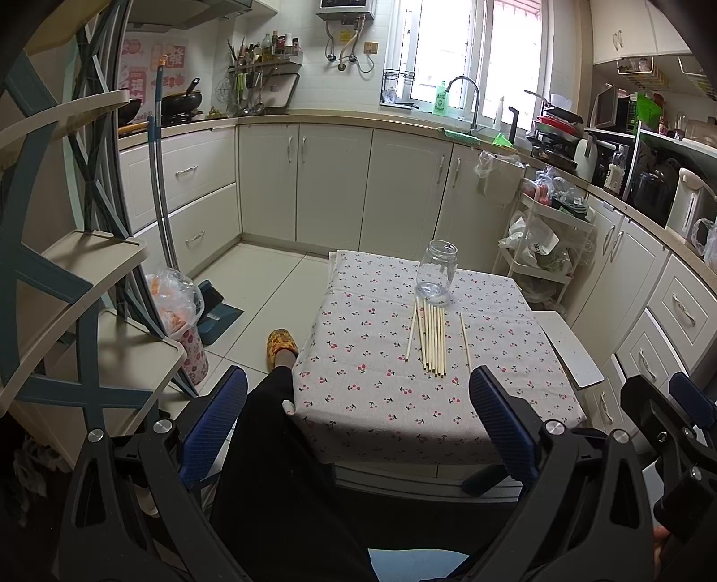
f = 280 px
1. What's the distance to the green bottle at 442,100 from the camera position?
54.0 inches
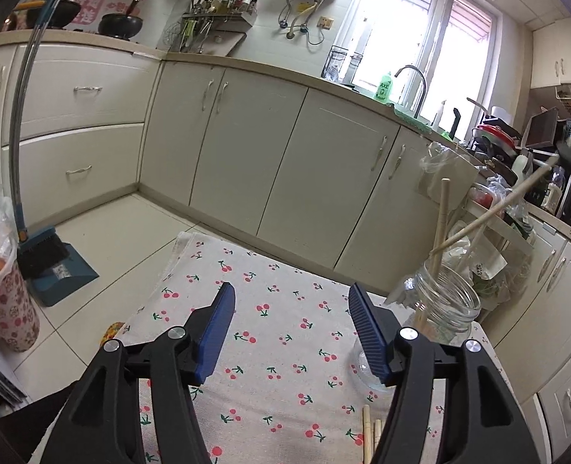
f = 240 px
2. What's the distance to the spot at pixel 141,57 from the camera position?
26.5 inches
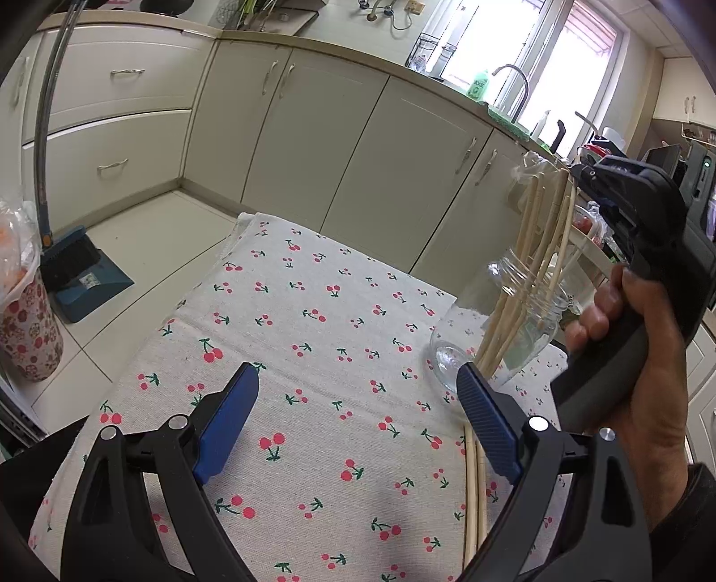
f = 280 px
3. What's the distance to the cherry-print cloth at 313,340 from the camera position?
7.8 inches
